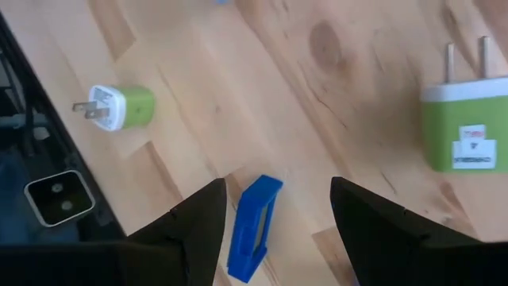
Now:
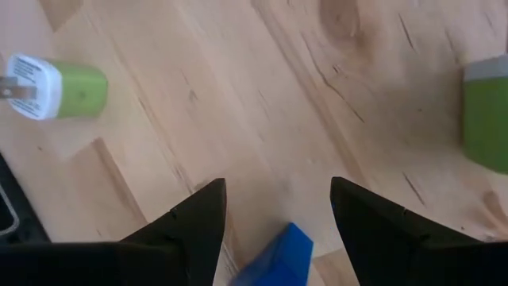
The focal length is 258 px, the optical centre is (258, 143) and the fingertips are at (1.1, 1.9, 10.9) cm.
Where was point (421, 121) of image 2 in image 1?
[390, 128]
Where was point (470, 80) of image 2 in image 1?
[423, 101]
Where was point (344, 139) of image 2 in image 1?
[332, 142]
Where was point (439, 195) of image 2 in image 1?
[407, 185]
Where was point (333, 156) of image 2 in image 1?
[325, 155]
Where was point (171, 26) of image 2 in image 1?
[199, 56]
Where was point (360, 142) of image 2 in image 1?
[345, 144]
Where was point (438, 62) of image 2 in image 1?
[402, 83]
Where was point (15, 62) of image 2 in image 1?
[95, 91]
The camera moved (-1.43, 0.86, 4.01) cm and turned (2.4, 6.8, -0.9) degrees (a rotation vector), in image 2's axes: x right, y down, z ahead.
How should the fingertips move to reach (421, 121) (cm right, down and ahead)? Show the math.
In image 1: (390, 128)
Lens distortion: small
Corrected for the turn = (390, 128) rotated by (-2.4, -6.8, 0.9) degrees = (353, 141)
Parallax in x = 353 - 421 = -68 px
Pixels from centre = 353 - 258 = 95 px
Depth = (focal length * move right - pixels from centre * move ahead) / parallax = (258 * (-1.43) - 95 * 4.01) / (-68) = (-368.94 - 380.95) / (-68) = -749.89 / (-68) = 11.0 cm
Right of the camera = (x - centre x) * depth / focal length = (421 - 258) * 11.0 / 258 = 6.9 cm
Down from the camera = (y - centre y) * depth / focal length = (121 - 143) * 11.0 / 258 = -0.9 cm
From the fingertips = (right, down, depth) - fingertips = (6.9, -0.9, 11.0) - (1.1, 1.9, 10.9) = (5.8, -2.8, 0.1) cm
Would the fingertips close on that exact spot? no
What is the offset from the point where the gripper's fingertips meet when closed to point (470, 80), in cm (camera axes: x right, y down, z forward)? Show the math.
In image 1: (423, 101)
Lens distortion: small
Corrected for the turn = (423, 101) rotated by (-2.4, -6.8, 0.9) degrees = (382, 117)
Parallax in x = 382 - 470 = -88 px
Pixels from centre = 382 - 258 = 124 px
Depth = (focal length * move right - pixels from centre * move ahead) / parallax = (258 * (-1.43) - 124 * 4.01) / (-88) = (-368.94 - 497.24) / (-88) = -866.18 / (-88) = 9.8 cm
Right of the camera = (x - centre x) * depth / focal length = (470 - 258) * 9.8 / 258 = 8.1 cm
Down from the camera = (y - centre y) * depth / focal length = (80 - 143) * 9.8 / 258 = -2.4 cm
From the fingertips = (right, down, depth) - fingertips = (8.1, -2.4, 9.8) - (1.1, 1.9, 10.9) = (7.0, -4.3, -1.1) cm
Would the fingertips close on that exact spot? no
